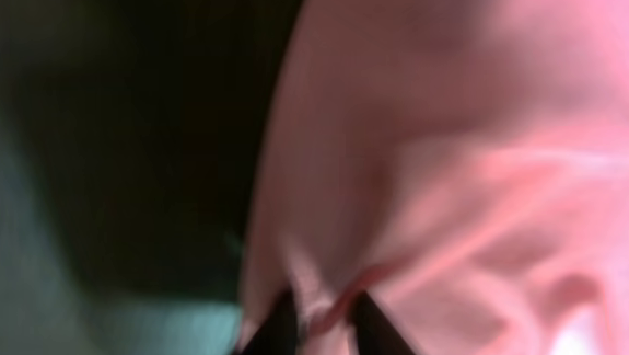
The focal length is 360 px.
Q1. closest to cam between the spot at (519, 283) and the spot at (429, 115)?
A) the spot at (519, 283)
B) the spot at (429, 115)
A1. B

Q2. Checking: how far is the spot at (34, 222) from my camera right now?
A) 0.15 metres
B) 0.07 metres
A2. B

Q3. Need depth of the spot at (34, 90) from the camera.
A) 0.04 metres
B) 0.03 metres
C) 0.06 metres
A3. C

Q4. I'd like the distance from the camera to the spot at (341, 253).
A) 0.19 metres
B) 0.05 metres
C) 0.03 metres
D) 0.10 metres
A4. D

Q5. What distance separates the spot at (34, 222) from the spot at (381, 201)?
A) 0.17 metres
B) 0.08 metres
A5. B

